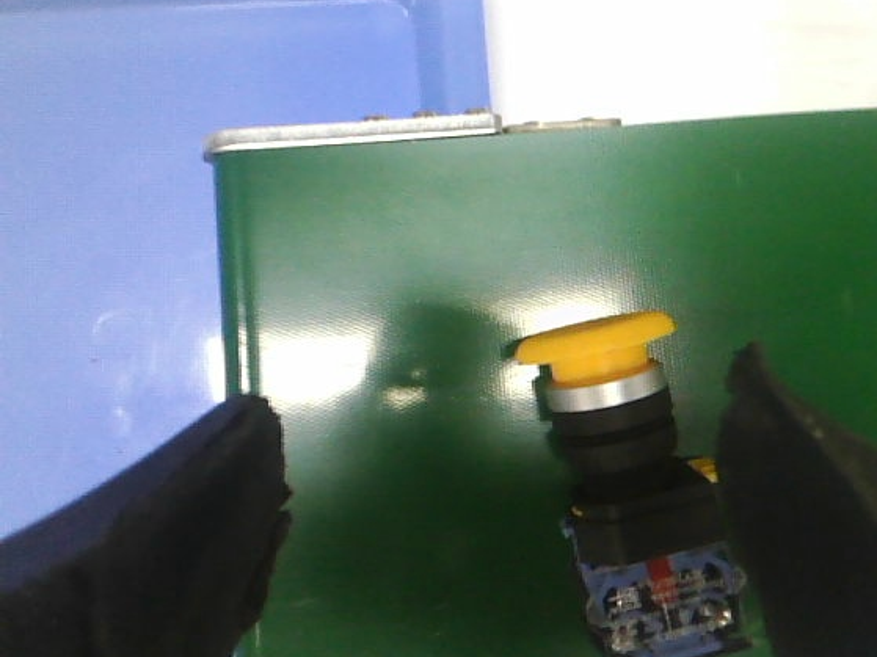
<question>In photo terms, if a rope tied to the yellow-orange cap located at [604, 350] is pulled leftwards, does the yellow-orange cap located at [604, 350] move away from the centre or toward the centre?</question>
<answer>Toward the centre</answer>
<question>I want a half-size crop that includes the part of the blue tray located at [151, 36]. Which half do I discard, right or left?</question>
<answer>Right</answer>
